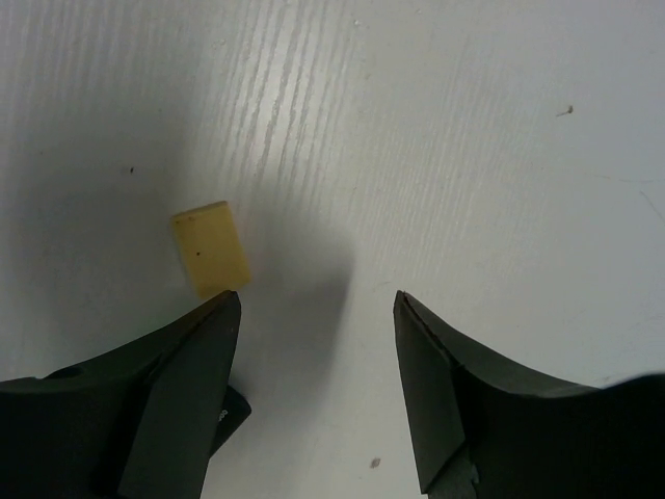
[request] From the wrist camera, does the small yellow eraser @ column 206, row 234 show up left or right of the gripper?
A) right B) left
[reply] B
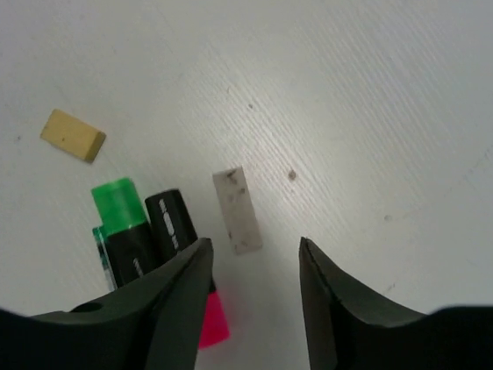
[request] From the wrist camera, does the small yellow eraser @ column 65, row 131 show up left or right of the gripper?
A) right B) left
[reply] B
